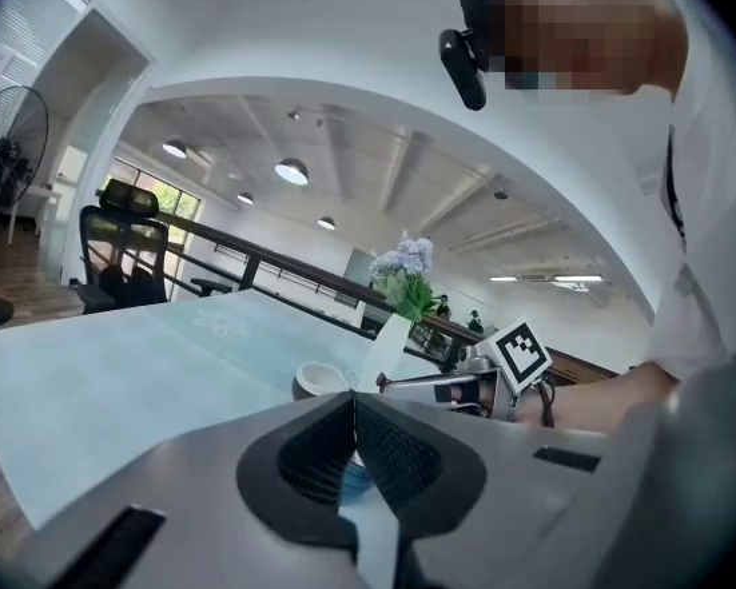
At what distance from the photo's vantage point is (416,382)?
212 millimetres

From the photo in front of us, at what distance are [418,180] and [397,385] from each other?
16.020ft

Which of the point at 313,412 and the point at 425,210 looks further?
the point at 425,210

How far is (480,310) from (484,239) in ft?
7.53

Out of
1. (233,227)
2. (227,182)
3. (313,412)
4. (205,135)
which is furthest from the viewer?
(233,227)

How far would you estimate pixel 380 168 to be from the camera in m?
4.24

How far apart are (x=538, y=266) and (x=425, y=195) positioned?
368.9 cm

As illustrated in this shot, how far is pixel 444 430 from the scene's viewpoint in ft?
0.21

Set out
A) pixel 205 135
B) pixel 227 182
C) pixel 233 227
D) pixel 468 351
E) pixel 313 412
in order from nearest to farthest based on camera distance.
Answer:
1. pixel 313 412
2. pixel 468 351
3. pixel 205 135
4. pixel 227 182
5. pixel 233 227

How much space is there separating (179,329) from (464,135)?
1.72m

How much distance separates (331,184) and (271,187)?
2.06 metres

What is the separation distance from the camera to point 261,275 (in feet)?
18.51

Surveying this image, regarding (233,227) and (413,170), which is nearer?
(413,170)

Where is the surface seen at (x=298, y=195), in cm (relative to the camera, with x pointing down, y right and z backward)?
(-310.3, -213.7, -571.0)

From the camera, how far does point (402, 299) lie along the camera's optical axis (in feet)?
1.44

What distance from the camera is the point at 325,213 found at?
579.0 cm

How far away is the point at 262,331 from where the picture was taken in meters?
0.56

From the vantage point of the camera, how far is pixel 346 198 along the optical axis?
5.71 metres

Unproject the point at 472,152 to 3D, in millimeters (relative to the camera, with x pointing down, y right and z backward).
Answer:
(-1009, 758, -1195)

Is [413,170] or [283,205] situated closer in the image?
[413,170]

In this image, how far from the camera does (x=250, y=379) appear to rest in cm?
33.7

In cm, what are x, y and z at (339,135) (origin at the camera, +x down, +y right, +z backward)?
(-322.2, -52.5, -343.6)

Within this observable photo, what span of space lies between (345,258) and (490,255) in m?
4.57
